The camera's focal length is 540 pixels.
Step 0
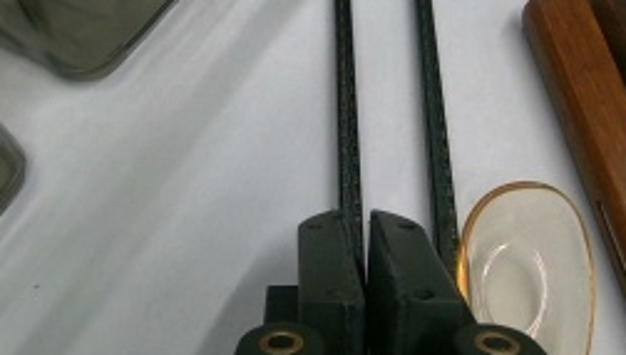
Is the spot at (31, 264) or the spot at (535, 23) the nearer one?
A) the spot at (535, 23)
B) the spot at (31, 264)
B
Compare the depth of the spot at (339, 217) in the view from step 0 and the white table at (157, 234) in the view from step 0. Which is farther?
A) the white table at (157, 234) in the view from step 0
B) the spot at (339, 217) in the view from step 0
A
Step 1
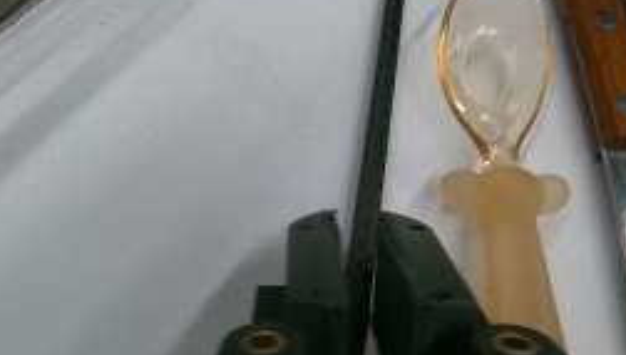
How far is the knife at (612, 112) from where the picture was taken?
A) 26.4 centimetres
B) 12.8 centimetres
B
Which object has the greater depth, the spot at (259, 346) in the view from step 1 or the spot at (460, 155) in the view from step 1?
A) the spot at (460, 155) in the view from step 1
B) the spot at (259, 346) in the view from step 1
A
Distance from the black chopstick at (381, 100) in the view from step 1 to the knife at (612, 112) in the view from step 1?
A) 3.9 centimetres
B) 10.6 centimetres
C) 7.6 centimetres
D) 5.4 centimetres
D
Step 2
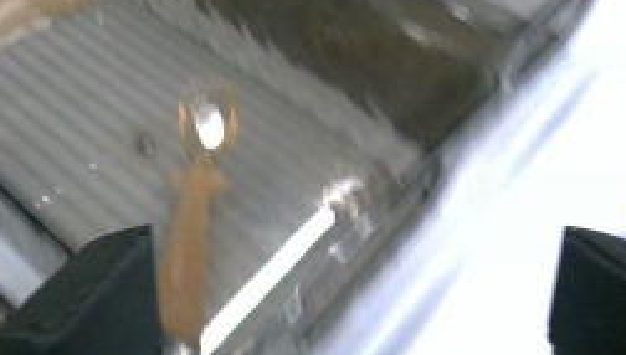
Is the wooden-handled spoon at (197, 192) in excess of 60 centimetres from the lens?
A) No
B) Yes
A
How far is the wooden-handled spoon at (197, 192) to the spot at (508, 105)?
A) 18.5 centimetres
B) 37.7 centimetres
A
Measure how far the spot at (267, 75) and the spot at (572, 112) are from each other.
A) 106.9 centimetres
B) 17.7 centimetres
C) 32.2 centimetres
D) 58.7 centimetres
B
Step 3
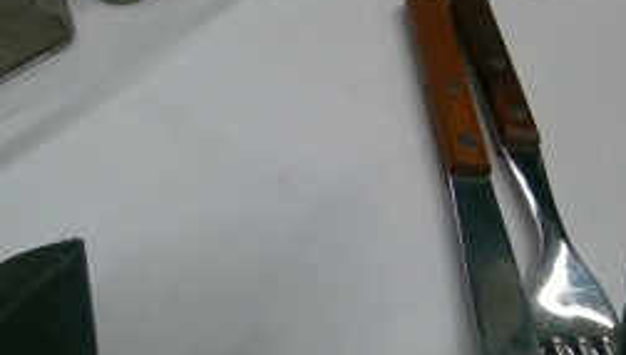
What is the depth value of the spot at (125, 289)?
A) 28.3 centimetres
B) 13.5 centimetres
B
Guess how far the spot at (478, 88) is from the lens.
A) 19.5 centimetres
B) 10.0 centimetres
A
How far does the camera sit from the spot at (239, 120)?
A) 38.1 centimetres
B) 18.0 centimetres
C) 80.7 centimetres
B
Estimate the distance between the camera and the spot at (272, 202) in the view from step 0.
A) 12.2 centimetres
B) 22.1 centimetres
A
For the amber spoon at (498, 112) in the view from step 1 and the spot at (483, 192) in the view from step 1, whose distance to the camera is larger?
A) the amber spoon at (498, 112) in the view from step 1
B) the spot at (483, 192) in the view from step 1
A
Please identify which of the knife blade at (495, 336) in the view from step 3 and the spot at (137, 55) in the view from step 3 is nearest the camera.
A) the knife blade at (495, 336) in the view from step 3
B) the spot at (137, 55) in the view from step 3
A
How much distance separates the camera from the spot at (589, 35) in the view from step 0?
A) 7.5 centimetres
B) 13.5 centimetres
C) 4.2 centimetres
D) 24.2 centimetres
B
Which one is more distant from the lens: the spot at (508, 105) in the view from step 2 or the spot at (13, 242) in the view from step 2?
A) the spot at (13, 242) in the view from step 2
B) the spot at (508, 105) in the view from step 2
B
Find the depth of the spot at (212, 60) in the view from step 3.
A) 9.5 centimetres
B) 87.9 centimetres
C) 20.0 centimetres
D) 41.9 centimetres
C
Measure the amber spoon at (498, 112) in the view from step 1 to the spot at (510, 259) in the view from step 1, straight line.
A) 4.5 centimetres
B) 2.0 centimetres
A
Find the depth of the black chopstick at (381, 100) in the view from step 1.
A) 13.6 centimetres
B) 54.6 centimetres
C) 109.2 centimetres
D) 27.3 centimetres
A
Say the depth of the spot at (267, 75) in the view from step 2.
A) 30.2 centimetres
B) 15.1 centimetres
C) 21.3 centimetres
A
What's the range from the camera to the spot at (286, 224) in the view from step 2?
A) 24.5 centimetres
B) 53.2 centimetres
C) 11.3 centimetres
A
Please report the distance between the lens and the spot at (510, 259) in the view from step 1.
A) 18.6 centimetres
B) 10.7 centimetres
B
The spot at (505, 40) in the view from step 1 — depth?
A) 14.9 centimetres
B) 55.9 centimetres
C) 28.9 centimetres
A
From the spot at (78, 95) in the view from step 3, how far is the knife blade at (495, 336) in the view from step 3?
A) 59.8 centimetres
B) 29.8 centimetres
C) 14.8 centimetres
C
